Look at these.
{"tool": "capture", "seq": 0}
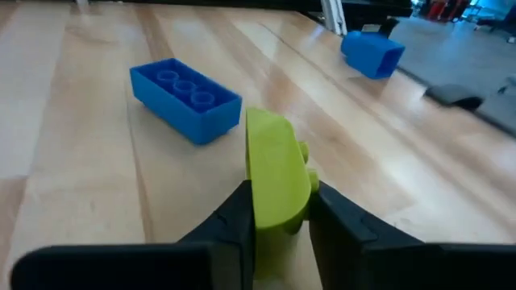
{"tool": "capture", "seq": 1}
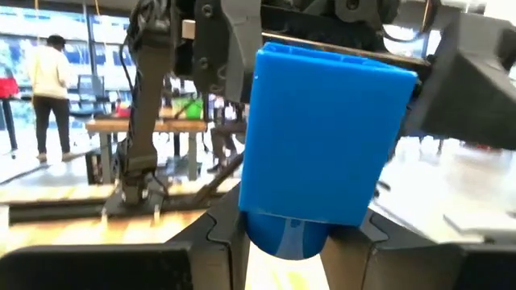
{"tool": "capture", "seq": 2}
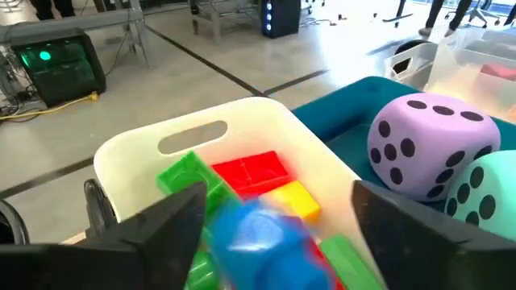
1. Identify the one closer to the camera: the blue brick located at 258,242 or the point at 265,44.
the blue brick located at 258,242
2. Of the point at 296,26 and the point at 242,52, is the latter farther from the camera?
no
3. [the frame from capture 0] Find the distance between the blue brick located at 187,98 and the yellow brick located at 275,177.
8.3 centimeters
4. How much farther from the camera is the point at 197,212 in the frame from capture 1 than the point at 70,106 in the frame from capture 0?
45.9 centimeters
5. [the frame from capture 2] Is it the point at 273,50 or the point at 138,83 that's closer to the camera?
the point at 138,83
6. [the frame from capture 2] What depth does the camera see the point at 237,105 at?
21.1 centimeters
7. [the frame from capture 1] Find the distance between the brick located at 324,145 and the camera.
5.7 centimeters
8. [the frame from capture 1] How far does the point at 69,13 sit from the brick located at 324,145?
473.3 centimeters
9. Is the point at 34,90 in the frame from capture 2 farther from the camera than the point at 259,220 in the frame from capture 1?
yes
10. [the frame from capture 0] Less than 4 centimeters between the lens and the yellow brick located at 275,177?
no
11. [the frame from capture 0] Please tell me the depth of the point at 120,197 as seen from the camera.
11.5 centimeters
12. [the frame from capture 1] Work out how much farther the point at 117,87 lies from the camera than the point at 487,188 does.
66.9 centimeters
